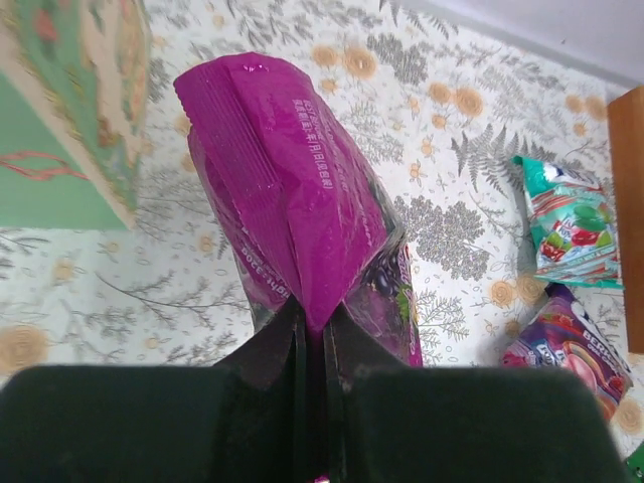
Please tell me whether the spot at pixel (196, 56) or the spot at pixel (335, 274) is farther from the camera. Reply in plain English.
Between the spot at pixel (335, 274) and the spot at pixel (196, 56), the one that lies farther from the camera is the spot at pixel (196, 56).
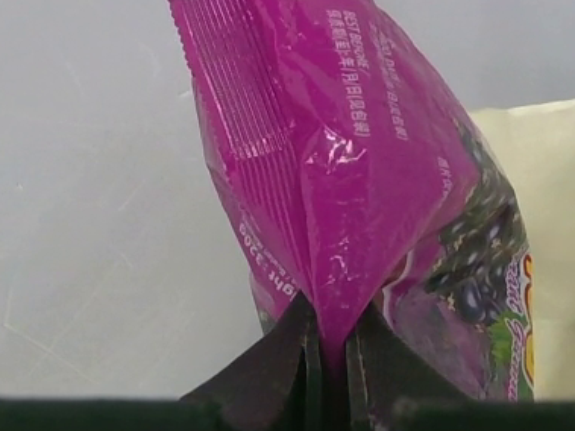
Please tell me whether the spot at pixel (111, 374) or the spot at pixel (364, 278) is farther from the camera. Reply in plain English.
Between the spot at pixel (364, 278) and the spot at pixel (111, 374), the one that lies farther from the camera is the spot at pixel (111, 374).
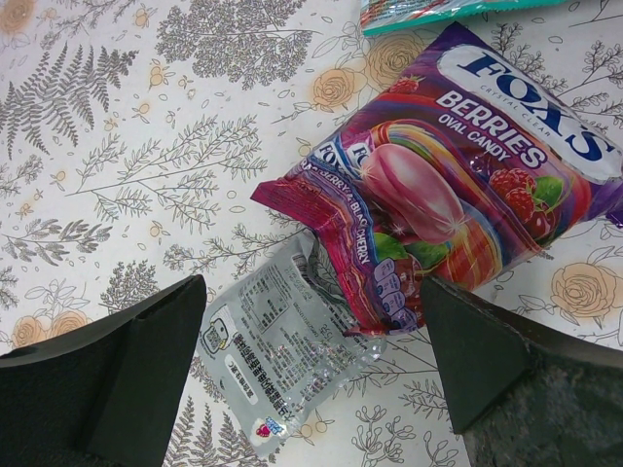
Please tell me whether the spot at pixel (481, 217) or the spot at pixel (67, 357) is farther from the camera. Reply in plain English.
Between the spot at pixel (67, 357) and the spot at pixel (481, 217), the one that lies farther from the camera is the spot at pixel (481, 217).
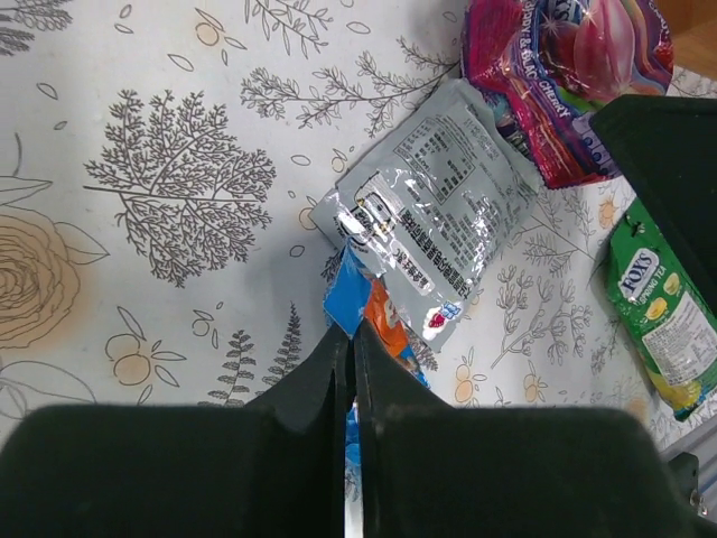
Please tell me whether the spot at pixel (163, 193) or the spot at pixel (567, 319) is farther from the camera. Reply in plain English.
Between the spot at pixel (567, 319) and the spot at pixel (163, 193), the one that lies farther from the camera is the spot at pixel (567, 319).
